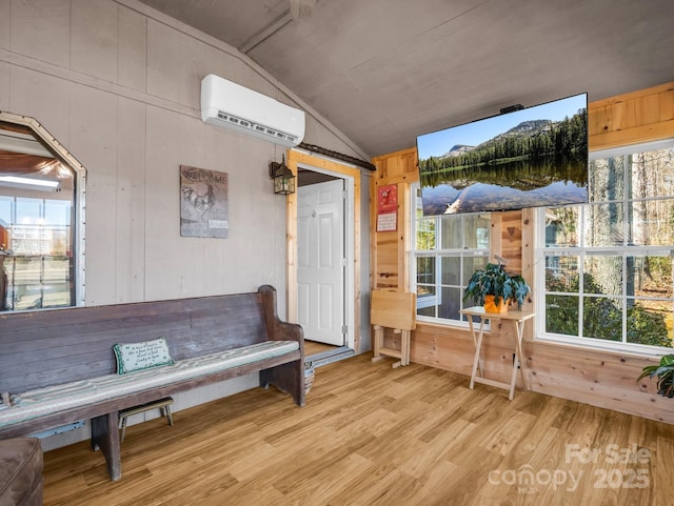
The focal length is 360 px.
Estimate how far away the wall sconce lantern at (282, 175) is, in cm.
327.7
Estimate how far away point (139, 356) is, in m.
2.36
